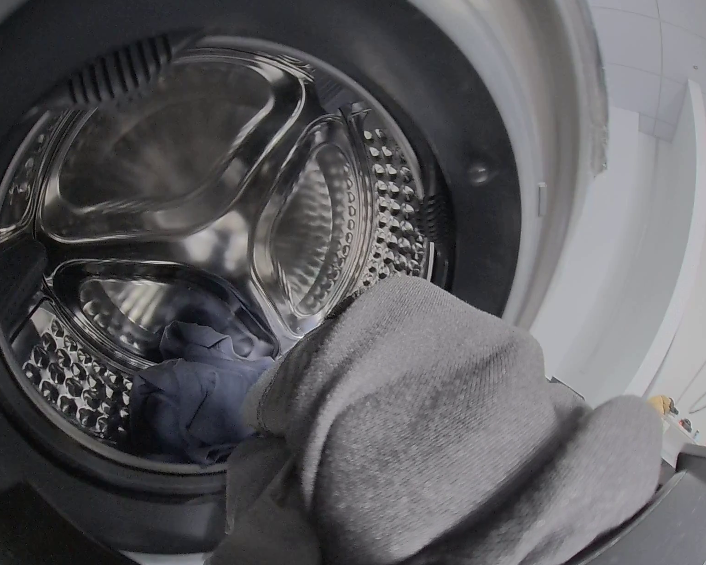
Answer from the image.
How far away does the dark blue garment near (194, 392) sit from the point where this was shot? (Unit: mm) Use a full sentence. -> The estimated depth of the dark blue garment near (194, 392) from the camera is 200 mm.
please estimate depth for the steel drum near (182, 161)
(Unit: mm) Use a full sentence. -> From where the picture was taken, the steel drum near (182, 161) is about 224 mm away.
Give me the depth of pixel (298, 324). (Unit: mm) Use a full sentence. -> Pixel (298, 324) has a depth from the camera of 435 mm.
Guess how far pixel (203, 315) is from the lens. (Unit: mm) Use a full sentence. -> Looking through the camera, pixel (203, 315) is about 330 mm away.
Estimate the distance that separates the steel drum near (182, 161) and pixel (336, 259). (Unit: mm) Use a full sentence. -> The vector from the steel drum near (182, 161) to pixel (336, 259) has a length of 292 mm.
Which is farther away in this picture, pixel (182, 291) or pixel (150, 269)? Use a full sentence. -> Between pixel (150, 269) and pixel (182, 291), the one that lies farther from the camera is pixel (182, 291).
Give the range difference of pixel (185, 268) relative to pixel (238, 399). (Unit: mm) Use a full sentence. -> The extra depth of pixel (185, 268) over pixel (238, 399) is 44 mm.
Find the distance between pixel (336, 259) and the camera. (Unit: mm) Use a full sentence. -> The z-distance from the camera to pixel (336, 259) is 440 mm.
